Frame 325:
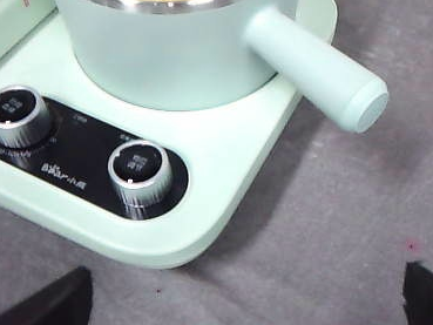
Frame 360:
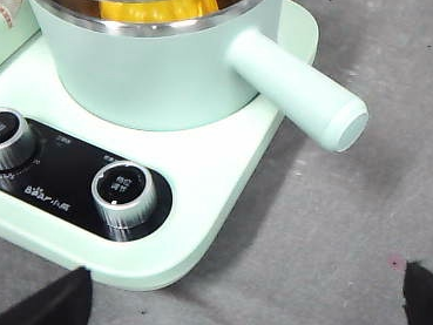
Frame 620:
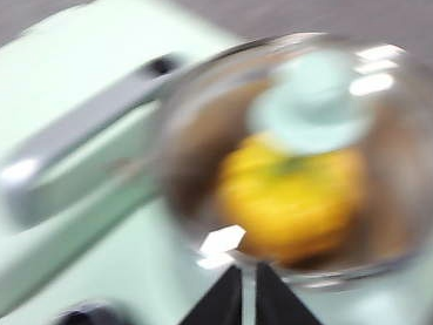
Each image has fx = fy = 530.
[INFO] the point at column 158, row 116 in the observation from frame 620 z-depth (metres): 0.28
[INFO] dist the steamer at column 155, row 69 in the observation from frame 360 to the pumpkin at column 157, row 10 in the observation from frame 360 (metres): 0.03
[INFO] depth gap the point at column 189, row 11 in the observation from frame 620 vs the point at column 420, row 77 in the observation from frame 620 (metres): 0.30
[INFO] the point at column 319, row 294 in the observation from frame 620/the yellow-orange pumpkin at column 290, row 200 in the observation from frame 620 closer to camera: point at column 319, row 294 in the observation from frame 620
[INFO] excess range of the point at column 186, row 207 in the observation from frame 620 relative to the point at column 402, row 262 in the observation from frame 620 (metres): 0.07
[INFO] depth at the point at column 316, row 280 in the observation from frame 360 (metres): 0.33
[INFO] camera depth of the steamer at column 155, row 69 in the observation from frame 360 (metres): 0.29
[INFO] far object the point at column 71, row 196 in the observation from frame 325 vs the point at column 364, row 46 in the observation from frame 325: point at column 364, row 46 in the observation from frame 325
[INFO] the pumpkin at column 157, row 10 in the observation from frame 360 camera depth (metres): 0.29
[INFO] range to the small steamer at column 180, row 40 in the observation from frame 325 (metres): 0.28
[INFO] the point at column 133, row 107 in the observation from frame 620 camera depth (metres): 0.31
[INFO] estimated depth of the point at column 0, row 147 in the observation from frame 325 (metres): 0.32
